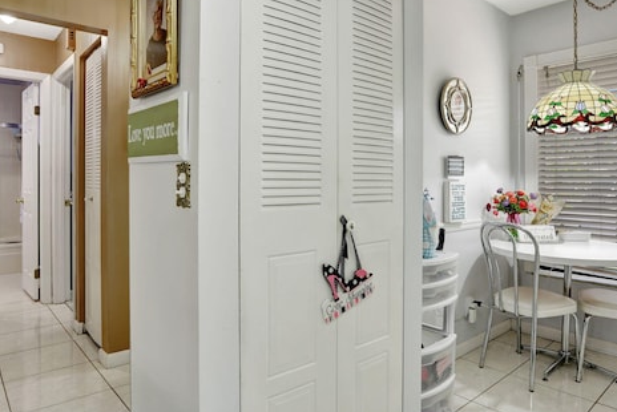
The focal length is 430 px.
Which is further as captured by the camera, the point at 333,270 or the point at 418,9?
the point at 418,9

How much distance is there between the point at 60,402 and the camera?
258cm

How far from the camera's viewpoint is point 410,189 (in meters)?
1.98

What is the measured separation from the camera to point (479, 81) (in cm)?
334

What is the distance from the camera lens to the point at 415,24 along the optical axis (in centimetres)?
195

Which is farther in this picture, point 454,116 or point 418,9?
point 454,116

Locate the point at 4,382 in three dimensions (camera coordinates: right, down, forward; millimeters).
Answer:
(-1899, 1094, 2804)

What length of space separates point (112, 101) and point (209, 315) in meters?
2.20

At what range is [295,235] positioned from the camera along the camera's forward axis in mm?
1505

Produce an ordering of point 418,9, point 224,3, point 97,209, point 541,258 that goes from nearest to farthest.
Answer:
point 224,3
point 418,9
point 541,258
point 97,209

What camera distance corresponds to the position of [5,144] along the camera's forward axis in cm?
644

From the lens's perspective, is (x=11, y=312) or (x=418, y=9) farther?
(x=11, y=312)

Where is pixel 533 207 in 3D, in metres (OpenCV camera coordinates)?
(1.69, 0.01, 3.18)

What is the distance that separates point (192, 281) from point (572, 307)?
2.64 metres

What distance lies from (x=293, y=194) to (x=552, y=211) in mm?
2541

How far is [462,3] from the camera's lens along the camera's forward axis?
10.3 feet

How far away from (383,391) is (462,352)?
5.11ft

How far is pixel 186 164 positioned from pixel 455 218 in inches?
90.2

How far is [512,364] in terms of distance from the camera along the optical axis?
3064 mm

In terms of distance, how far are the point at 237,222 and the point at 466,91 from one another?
246cm

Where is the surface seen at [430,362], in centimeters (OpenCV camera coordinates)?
(63, 81, 227)

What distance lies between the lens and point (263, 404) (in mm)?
1446

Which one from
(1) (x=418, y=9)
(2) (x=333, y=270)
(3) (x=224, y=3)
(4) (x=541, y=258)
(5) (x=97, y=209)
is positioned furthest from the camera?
(5) (x=97, y=209)
